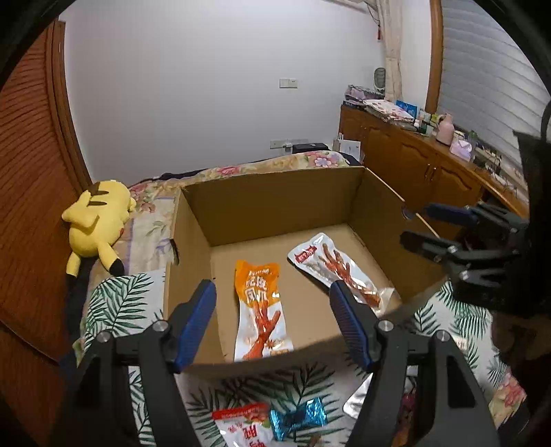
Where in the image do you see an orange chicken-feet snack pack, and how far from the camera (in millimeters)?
[260, 309], 258 millimeters

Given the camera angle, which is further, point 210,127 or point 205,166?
point 205,166

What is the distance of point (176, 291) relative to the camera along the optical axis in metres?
0.171

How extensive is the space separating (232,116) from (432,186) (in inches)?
66.39

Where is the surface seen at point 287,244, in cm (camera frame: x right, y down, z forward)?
(2.4, 2.8, 36.7)

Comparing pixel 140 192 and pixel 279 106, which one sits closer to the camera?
pixel 140 192

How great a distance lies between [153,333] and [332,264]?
0.283 metres

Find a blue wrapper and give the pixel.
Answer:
(296, 418)

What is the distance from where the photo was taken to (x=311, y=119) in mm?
1894

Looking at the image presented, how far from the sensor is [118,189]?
0.747 meters

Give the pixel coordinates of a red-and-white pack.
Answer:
(241, 423)

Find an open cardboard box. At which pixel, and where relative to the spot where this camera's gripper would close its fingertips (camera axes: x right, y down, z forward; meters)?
(276, 199), offset (0.004, -0.080, 0.202)

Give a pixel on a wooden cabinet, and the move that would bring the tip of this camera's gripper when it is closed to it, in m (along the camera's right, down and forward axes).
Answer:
(430, 165), offset (1.071, -0.465, 0.972)

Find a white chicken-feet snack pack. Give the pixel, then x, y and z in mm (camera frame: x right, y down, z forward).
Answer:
(339, 268), at (100, 61, 307)

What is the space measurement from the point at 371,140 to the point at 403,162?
16.23 inches

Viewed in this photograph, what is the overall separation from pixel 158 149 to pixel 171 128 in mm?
227

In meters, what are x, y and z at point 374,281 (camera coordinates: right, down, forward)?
(0.162, 0.086, 0.307)

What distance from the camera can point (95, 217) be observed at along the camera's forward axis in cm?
57.9

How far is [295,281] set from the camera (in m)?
0.312

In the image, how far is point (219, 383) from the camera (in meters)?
0.195

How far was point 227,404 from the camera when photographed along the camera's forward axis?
175mm

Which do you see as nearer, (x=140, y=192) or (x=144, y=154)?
(x=140, y=192)

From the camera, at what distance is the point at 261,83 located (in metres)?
1.513
